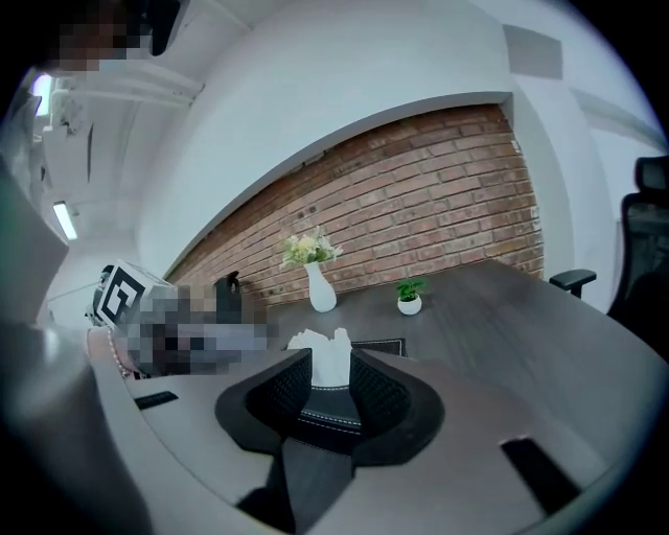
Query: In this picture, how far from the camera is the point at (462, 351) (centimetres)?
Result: Looks like 21 cm.
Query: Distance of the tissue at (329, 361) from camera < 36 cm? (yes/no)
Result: Yes
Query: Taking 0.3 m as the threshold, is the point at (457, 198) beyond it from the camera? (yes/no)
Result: Yes
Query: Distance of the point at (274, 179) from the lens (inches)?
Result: Close to 28 in.
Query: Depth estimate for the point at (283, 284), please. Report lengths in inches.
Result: Around 36 in.
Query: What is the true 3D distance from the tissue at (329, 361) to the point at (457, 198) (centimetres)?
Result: Approximately 74 cm.
